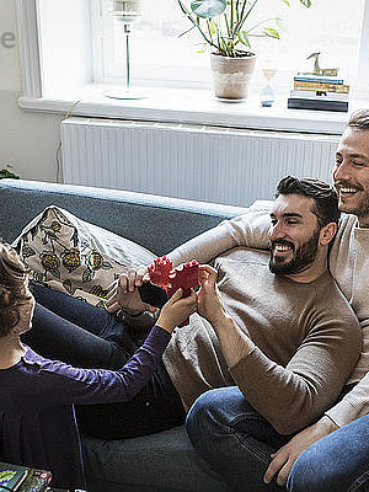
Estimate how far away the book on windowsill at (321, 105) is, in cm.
295.2
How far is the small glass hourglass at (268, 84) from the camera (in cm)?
304.8
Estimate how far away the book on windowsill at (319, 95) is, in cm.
296.4
